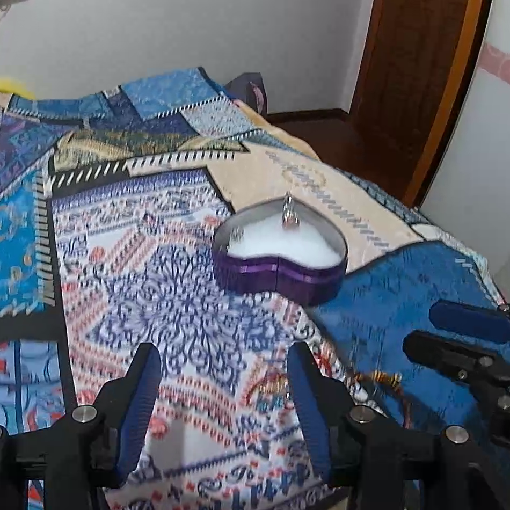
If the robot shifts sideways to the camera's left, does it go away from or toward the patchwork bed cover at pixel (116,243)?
toward
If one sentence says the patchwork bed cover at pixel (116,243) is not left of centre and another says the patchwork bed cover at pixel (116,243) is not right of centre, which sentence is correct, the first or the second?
the second
